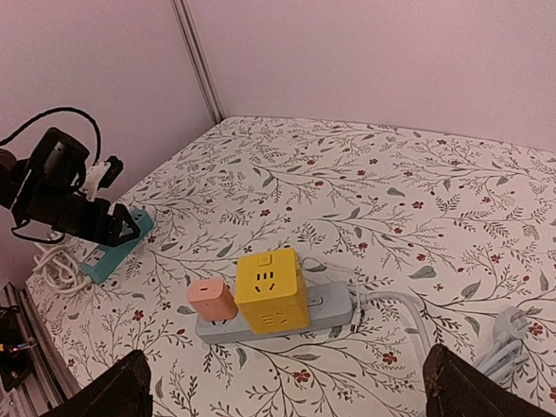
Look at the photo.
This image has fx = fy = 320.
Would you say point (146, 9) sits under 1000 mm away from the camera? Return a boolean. true
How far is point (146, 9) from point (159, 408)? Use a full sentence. Point (146, 9) and point (159, 408) sit about 842 mm from each other.
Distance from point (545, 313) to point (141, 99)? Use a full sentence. As the crow flies, point (141, 99) to point (545, 313) is 890 mm.
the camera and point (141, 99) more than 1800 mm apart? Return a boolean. false
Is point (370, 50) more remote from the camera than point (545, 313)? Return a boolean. true
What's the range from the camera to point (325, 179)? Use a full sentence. Looking through the camera, point (325, 179) is about 546 mm away.
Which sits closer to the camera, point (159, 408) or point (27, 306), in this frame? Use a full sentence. Comparing point (159, 408) and point (27, 306), the smaller distance from the camera belongs to point (159, 408).
